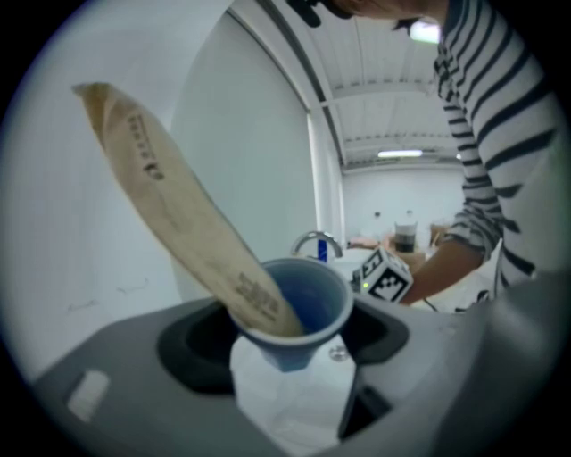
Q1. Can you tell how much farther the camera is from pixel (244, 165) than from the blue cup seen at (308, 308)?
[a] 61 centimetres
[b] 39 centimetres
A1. [b]

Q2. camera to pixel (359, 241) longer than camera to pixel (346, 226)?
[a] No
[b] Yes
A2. [a]

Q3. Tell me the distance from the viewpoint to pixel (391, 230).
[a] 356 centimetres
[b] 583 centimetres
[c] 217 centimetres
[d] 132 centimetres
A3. [a]

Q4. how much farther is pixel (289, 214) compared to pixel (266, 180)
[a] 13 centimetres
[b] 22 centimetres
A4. [b]

